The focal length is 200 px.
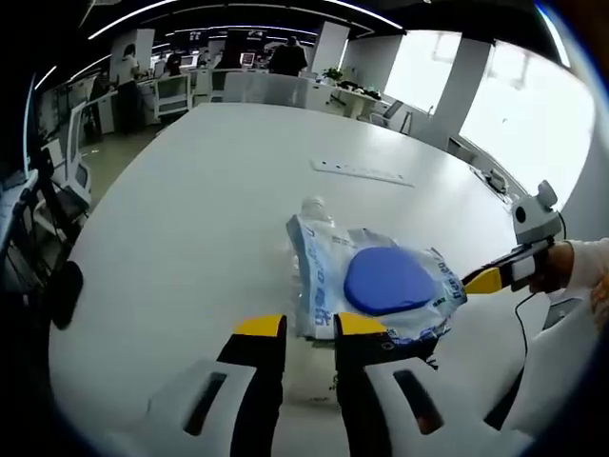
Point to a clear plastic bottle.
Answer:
[312, 211]

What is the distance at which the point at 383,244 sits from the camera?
0.214m

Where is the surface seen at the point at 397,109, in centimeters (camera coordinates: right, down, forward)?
(128.3, -173.3, 240.1)

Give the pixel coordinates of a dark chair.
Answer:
[66, 290]

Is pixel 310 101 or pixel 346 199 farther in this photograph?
pixel 310 101

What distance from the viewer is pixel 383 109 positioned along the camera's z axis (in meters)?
2.856

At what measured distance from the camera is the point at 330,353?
17.3 cm

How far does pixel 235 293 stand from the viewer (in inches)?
7.82

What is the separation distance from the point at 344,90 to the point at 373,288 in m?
3.340

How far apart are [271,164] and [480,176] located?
1458 millimetres

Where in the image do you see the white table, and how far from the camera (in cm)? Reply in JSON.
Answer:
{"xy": [210, 209], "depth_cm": 27.5}

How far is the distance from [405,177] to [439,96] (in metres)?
3.160

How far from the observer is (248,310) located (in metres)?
0.189

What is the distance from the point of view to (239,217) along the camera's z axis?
0.277m

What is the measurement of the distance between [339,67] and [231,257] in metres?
6.126

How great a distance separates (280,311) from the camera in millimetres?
197

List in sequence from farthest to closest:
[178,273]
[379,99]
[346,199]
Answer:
[379,99] > [346,199] > [178,273]

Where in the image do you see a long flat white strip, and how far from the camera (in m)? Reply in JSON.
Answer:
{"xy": [362, 172], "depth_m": 0.461}

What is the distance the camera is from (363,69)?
4.118 metres

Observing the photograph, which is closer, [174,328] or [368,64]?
[174,328]

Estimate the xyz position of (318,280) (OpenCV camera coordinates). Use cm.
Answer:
(0.6, 4.0, 14.6)
